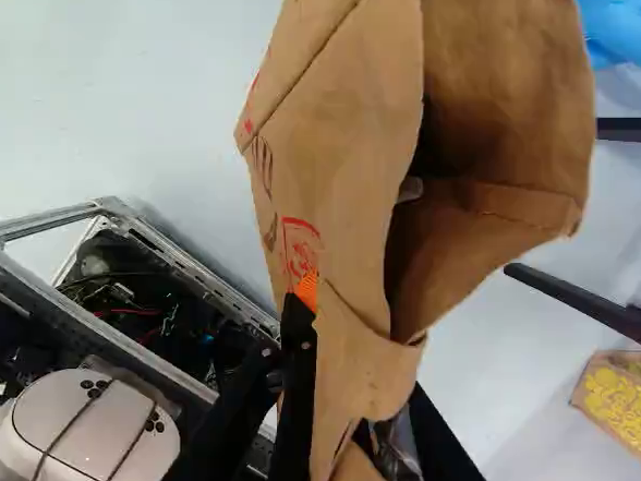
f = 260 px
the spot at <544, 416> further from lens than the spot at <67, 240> Yes
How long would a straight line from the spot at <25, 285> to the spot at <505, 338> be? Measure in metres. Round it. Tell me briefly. Approximately 0.98 m.
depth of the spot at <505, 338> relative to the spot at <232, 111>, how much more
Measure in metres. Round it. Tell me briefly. I'd say 0.20 m.
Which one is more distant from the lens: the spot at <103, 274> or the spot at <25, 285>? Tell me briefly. It would be the spot at <103, 274>.
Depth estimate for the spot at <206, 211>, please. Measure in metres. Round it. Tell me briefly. It's about 0.58 m away.
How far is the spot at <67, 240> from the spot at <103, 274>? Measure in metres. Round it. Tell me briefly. It comes to 0.22 m.
